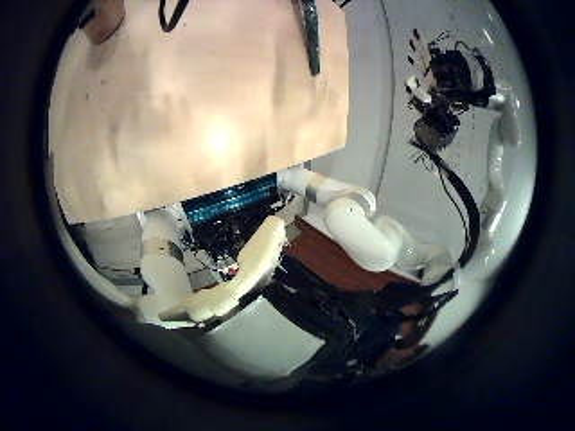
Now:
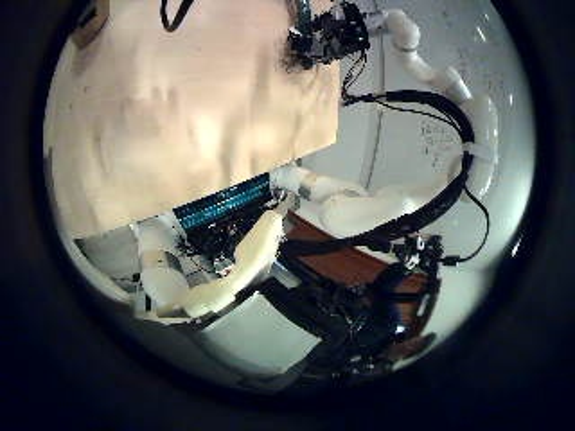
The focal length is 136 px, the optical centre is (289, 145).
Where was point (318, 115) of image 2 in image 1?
[329, 119]
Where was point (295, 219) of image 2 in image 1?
[302, 225]
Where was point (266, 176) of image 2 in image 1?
[274, 177]
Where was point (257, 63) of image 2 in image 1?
[269, 67]
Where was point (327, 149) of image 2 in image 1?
[337, 152]
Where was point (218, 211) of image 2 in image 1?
[224, 208]
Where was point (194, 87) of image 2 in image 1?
[209, 87]
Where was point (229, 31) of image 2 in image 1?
[242, 36]
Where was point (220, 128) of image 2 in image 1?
[231, 127]
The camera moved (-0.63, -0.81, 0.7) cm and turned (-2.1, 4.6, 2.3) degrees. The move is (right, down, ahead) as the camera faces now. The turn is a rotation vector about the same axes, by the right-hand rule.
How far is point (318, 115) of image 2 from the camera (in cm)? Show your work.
Same point in image 1: (329, 119)
Lens distortion: small
Without the rotation = (329, 119) rotated by (2.1, -4.6, -2.3) degrees = (316, 113)
Parallax in x = 316 - 318 = -2 px, too small to triangulate
Estimated depth ≈ 55.6 cm
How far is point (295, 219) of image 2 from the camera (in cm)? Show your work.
Same point in image 1: (302, 225)
Lens distortion: too large to triangulate
Estimated depth ≈ 168.1 cm
